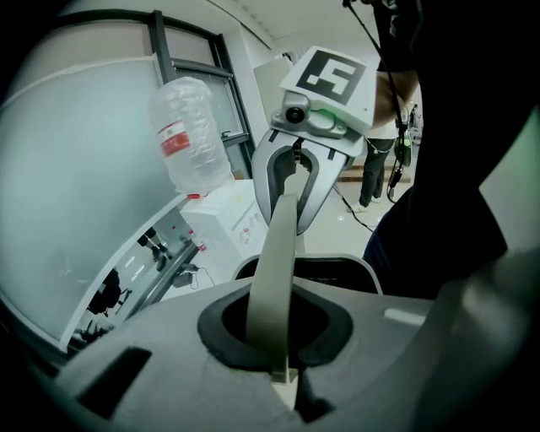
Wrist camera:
> The spot at pixel <373, 205> is it farther from camera than the spot at pixel <214, 221>?
yes
> The spot at pixel <361, 224> is it farther from camera than the spot at pixel <171, 212>?
yes
> The spot at pixel <228, 209> is it farther from camera than the spot at pixel <198, 288>?
no
> What depth does the camera see the spot at pixel <173, 145> at? Reply in plain English.
Estimated at 0.354 metres.
> What's the 3D distance the spot at pixel <198, 288> to the spot at pixel <173, 145>? Reply in plain English.
The distance is about 0.786 metres.
